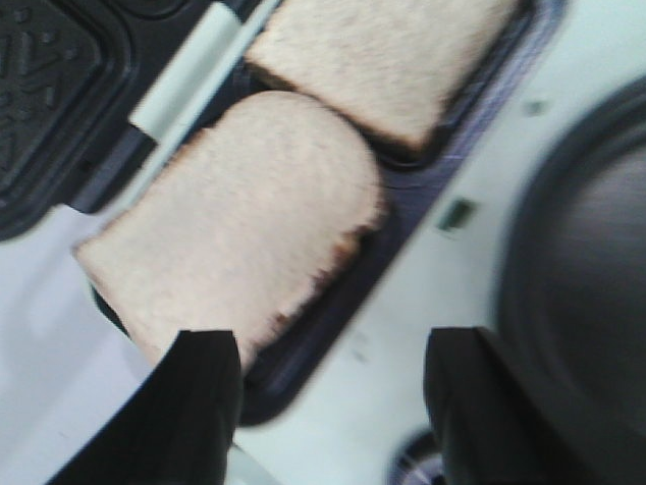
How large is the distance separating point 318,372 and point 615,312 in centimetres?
12.0

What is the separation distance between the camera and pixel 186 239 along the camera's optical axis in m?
0.24

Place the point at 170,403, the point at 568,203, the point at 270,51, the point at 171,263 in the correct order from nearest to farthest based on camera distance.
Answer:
the point at 170,403
the point at 568,203
the point at 171,263
the point at 270,51

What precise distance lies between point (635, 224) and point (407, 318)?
98 millimetres

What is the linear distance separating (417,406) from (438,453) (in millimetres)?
28

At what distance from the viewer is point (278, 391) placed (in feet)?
0.73

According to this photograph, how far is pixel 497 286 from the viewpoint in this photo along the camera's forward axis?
0.677ft

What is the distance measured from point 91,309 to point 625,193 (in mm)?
312

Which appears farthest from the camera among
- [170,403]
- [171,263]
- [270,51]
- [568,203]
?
[270,51]

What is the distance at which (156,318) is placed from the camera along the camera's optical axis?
0.758 feet

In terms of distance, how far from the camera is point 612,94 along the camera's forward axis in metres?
0.19

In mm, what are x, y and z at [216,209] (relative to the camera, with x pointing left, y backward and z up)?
(50, -235, 16)

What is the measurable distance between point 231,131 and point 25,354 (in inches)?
8.86

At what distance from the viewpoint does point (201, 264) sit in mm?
232

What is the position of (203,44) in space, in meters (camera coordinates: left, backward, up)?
(0.064, -0.268, 0.106)

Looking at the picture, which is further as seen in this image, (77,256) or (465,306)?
(77,256)

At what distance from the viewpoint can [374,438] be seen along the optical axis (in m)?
0.21

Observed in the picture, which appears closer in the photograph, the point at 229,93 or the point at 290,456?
the point at 290,456

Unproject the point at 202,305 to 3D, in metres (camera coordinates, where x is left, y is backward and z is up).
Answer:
(0.054, -0.227, -0.028)

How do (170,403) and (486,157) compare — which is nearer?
(170,403)

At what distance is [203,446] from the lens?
90 mm

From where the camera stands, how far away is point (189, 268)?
0.23 metres

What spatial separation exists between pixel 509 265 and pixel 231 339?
4.68 inches
